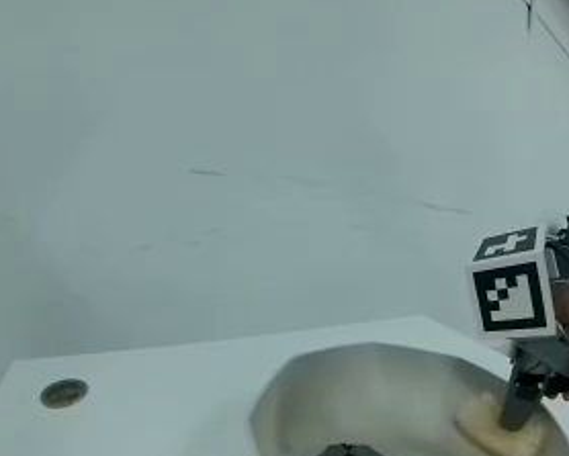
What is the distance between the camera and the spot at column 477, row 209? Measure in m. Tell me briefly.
It's 1.176m away.
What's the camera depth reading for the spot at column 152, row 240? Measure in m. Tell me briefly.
It's roughly 0.711m from the lens.
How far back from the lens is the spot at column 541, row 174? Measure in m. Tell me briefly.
The depth is 1.411m.
